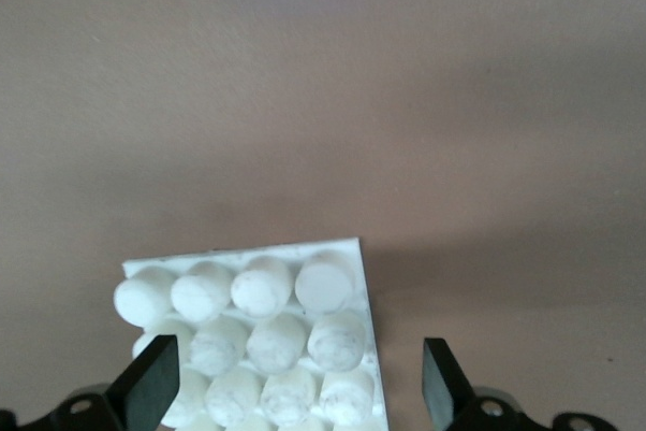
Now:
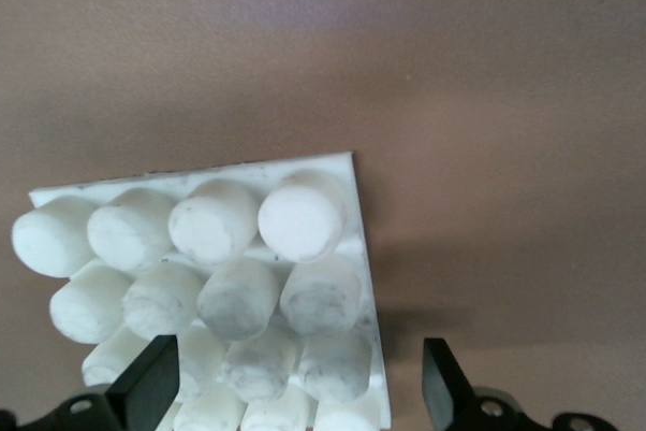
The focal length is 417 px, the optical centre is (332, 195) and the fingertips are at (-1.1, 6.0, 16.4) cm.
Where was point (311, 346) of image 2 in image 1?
[330, 379]
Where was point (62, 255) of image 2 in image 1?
[151, 310]
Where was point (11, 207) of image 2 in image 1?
[105, 273]
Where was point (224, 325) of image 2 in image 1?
[267, 362]
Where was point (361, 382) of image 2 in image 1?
[367, 407]
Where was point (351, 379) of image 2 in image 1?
[359, 405]
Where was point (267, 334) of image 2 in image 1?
[296, 371]
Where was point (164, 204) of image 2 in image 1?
[226, 274]
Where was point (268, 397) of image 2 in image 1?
[296, 420]
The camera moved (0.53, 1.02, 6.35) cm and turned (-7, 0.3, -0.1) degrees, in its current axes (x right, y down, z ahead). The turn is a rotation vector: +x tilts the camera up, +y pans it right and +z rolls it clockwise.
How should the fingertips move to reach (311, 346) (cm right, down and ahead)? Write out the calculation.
In image 1: (330, 379)
Lens distortion: small
With the camera's turn undone = (330, 379) rotated by (7, -0.3, 0.1) degrees = (328, 321)
Disparity in y = 321 - 346 = -25 px
Pixels from centre = 321 - 195 = 126 px
Depth = (focal length * move down - pixels from centre * move ahead) / disparity = (417 * 1.02 - 126 * 6.35) / (-25) = (425.34 - 800.1) / (-25) = -374.76 / (-25) = 15.0 cm
Right of the camera = (x - centre x) * depth / focal length = (311 - 332) * 15.0 / 417 = -0.8 cm
Down from the camera = (y - centre y) * depth / focal length = (346 - 195) * 15.0 / 417 = 5.4 cm
Offset = (right, down, depth) - fingertips = (-0.8, 5.4, 15.0) - (-1.1, 6.0, 16.4) = (0.3, -0.6, -1.4) cm
Would the fingertips close on that exact spot? yes
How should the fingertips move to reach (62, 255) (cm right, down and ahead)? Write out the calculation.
In image 1: (151, 310)
Lens distortion: small
With the camera's turn undone = (151, 310) rotated by (7, -0.3, 0.1) degrees = (153, 257)
Disparity in x = 153 - 62 = 91 px
Pixels from centre = 153 - 332 = -179 px
Depth = (focal length * move right - pixels from centre * move ahead) / disparity = (417 * 0.53 - (-179) * 6.35) / 91 = (221.01 - (-1136.65)) / 91 = 1357.66 / 91 = 14.9 cm
Right of the camera ~ -9.8 cm
Down from the camera ~ 2.2 cm
Offset = (right, down, depth) - fingertips = (-9.8, 2.2, 14.9) - (-1.1, 6.0, 16.4) = (-8.7, -3.8, -1.5) cm
Would the fingertips close on that exact spot? no
